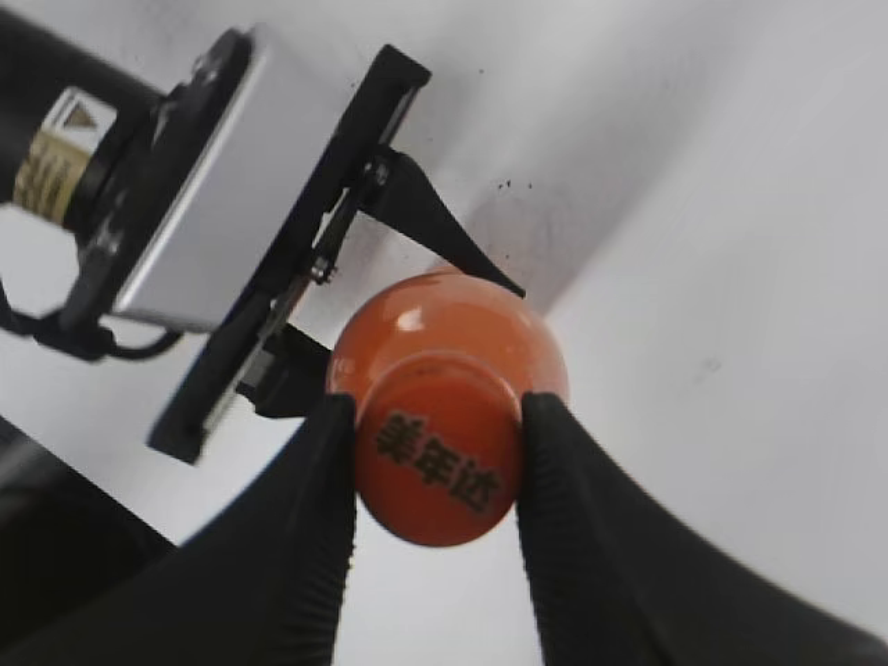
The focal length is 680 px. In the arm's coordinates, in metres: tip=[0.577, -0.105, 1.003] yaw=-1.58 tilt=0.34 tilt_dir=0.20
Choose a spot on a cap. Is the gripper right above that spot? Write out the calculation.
Cap: at (437, 476)
Spot straight below the gripper: (440, 451)
Gap right in the image ≈ 0.000 m
Gap up in the image ≈ -0.002 m
Image right, in the arm's axes = (cos(yaw), sin(yaw)) = (cos(-1.58), sin(-1.58)) = (-0.009, -1.000)
Image up, in the arm's axes = (-sin(yaw), cos(yaw)) = (1.000, -0.009)
Move = gap right · image right + gap up · image up = 0.000 · (-0.009, -1.000) + (-0.002) · (1.000, -0.009) = (-0.002, 0.000) m
Goal = tip + move = (0.577, -0.105) + (-0.002, 0.000) = (0.575, -0.105) m
Length of the move = √((-0.002)² + 0.000²) = 0.002 m
Lined up (within 0.02 m)? 0.002 < 0.02, so yes
